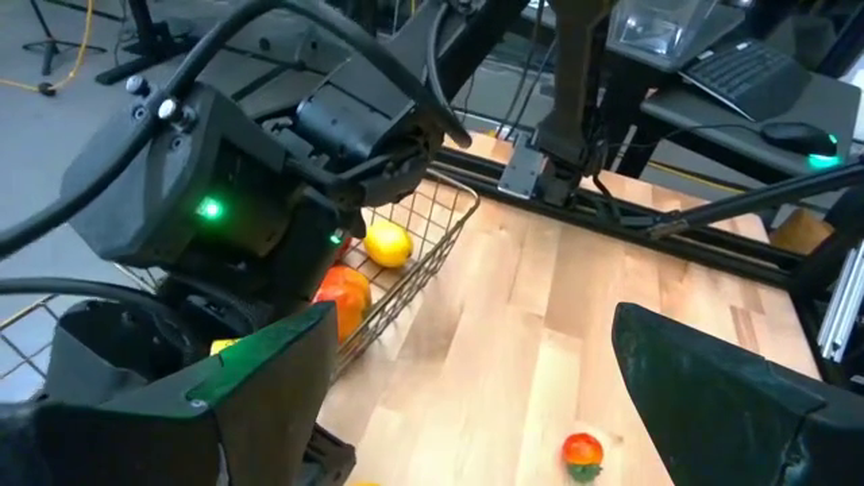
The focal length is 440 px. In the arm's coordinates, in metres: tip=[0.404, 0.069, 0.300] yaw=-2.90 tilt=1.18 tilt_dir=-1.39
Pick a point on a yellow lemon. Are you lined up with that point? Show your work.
Yellow lemon: pixel (388, 243)
Going straight down, the gripper lands: below the picture
Gap right in the picture ≈ -0.031 m
Gap up in the picture ≈ 0.310 m
Picture right, in the arm's axes = (cos(yaw), sin(yaw)) = (cos(-2.90), sin(-2.90)) = (-0.971, -0.239)
Picture up, in the arm's axes = (-sin(yaw), cos(yaw)) = (0.239, -0.971)
Move = gap right * picture right + gap up * picture up = -0.031 * (-0.971, -0.239) + 0.310 * (0.239, -0.971) = (0.104, -0.294) m
Target = tip + move = (0.404, 0.069) + (0.104, -0.294) = (0.508, -0.225) m
Length of the move = sqrt(0.104^2 + (-0.294)^2) = 0.312 m
Lined up (within 0.02 m)? 0.312 >= 0.02, so no
